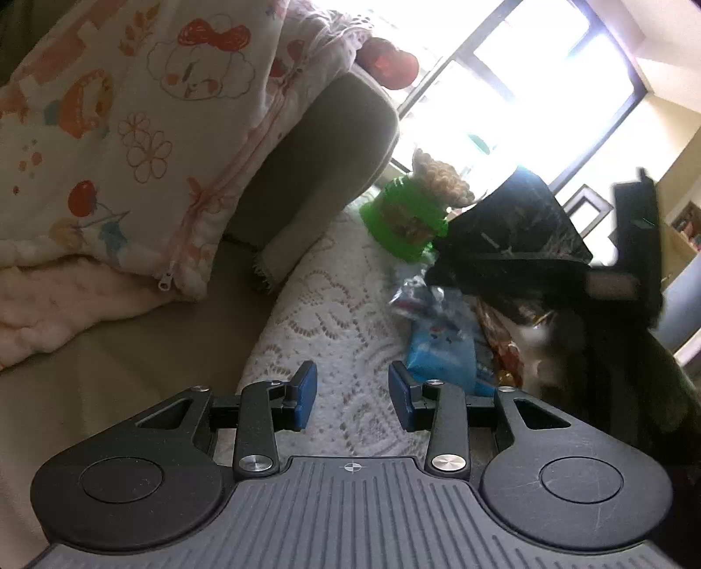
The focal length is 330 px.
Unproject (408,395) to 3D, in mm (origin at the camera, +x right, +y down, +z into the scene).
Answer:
(20, 36, 107)

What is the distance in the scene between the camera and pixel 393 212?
32.4 centimetres

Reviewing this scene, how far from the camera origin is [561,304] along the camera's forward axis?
161mm

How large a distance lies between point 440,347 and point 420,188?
6.39 inches

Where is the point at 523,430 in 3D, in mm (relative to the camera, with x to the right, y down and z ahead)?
(42, 34, 66)

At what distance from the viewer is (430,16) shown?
1657 mm

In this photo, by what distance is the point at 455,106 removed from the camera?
6.815 ft

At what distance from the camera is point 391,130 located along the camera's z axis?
0.929 feet

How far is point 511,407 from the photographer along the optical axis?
80 mm

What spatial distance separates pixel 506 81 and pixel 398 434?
2.583m

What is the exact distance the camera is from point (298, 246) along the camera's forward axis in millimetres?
274

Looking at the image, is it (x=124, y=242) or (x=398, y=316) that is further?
(x=398, y=316)

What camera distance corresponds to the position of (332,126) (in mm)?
272

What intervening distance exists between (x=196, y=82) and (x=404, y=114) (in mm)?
2303

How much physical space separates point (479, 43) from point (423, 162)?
88.76 inches

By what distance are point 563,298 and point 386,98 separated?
9.42 inches

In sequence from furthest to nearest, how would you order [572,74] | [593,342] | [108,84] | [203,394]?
1. [572,74]
2. [108,84]
3. [593,342]
4. [203,394]

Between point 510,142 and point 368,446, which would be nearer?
point 368,446

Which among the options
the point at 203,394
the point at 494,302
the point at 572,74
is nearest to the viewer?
the point at 203,394

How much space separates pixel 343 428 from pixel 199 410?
0.103 metres

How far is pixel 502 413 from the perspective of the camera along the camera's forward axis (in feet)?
0.258

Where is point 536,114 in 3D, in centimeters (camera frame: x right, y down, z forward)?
(143.8, -135.8, 198.6)

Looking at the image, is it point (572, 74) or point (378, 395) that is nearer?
point (378, 395)
